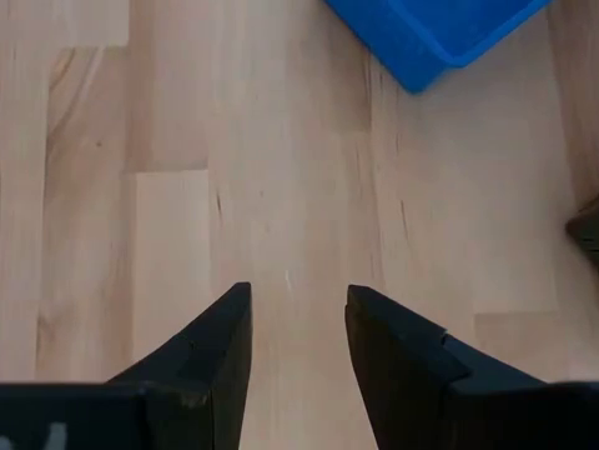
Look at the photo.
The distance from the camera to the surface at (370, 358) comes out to 3.5 inches.
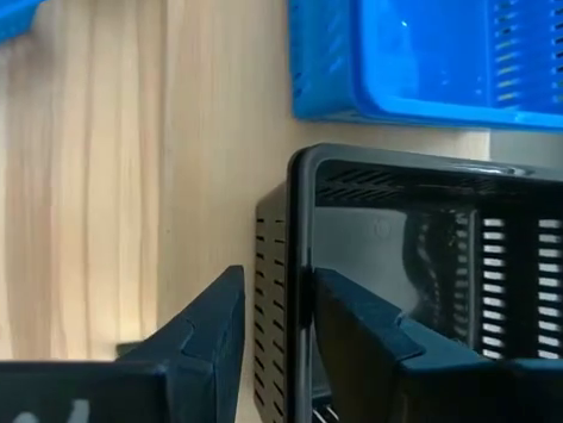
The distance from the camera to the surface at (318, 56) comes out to 5.8 inches.
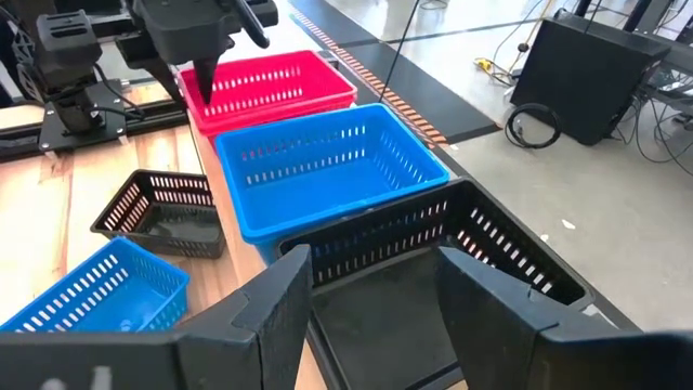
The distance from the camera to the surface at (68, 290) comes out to 14.2 inches.
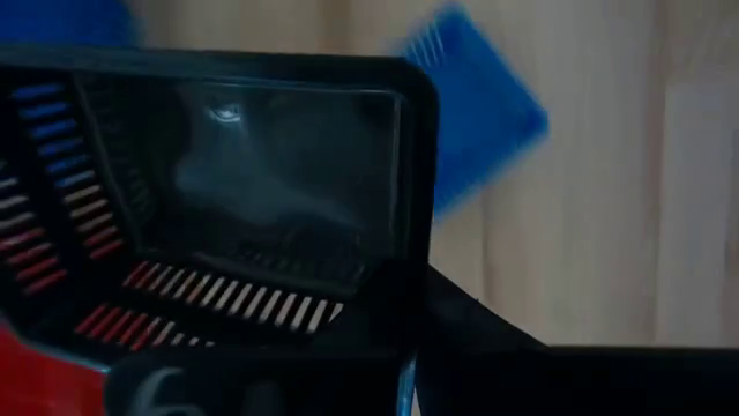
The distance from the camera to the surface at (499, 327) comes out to 2.6 inches.
